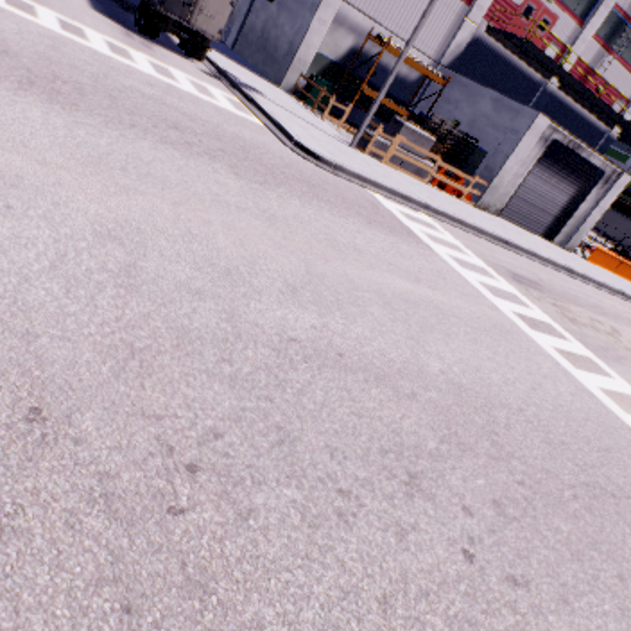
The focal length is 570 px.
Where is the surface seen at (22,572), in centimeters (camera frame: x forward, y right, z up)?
(299, -158, -139)

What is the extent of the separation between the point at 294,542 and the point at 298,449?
108 centimetres

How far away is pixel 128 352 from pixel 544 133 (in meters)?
27.0

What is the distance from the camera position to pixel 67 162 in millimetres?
7964

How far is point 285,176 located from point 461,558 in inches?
430

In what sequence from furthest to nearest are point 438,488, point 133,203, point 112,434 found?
point 133,203, point 438,488, point 112,434

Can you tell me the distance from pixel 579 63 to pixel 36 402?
1588 inches

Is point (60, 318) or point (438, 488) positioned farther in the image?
point (438, 488)

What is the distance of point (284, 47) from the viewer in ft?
97.3

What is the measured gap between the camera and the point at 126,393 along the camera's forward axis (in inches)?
181

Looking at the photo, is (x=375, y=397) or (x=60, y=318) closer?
(x=60, y=318)

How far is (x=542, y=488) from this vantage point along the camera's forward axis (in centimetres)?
709

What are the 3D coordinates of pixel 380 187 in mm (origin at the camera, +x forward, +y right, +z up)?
(19429, 2139, 4278)

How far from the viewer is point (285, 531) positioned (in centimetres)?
426

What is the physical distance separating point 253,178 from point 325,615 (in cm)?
1013

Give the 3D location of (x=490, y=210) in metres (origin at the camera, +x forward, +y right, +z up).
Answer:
(29.00, 8.57, 5.16)

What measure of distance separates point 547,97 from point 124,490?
3912cm

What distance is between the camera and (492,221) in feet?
87.9

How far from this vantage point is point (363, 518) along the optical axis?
4847 millimetres

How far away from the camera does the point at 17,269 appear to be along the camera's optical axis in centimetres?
522

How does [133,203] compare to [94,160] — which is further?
[94,160]

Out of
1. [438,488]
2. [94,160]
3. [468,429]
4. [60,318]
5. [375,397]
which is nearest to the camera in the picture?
[60,318]

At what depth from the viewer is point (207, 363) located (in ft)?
18.3
